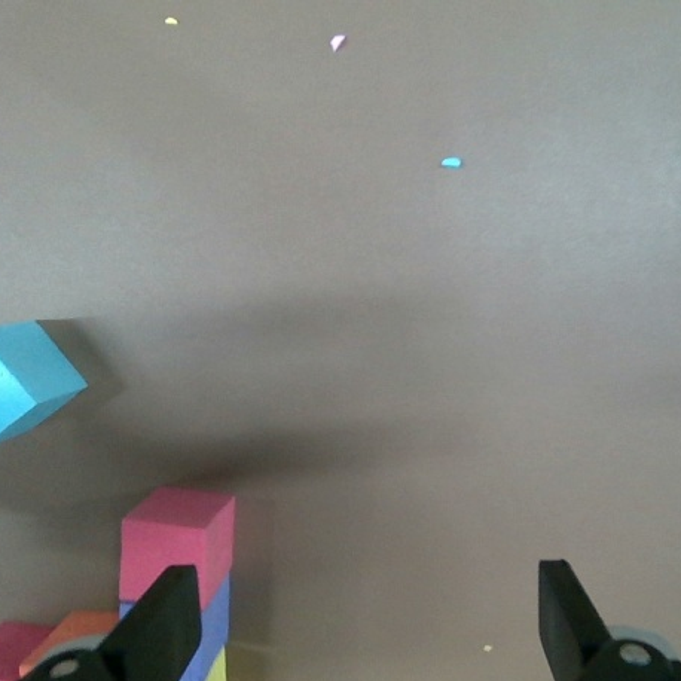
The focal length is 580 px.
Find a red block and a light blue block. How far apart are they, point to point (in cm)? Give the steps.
Red block: at (183, 527), depth ≈ 37.8 cm
Light blue block: at (5, 378), depth ≈ 36.5 cm
Offset across the image ≈ 14.8 cm
Depth offset = 37.8 - 36.5 = 1.3 cm
Straight-line distance = sqrt(offset across the image^2 + depth offset^2) = sqrt(14.8^2 + 1.3^2) = 14.9 cm
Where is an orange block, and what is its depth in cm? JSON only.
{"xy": [84, 625], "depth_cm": 44.5}
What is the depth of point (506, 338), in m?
0.407
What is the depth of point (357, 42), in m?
0.377
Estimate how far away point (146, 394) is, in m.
0.425
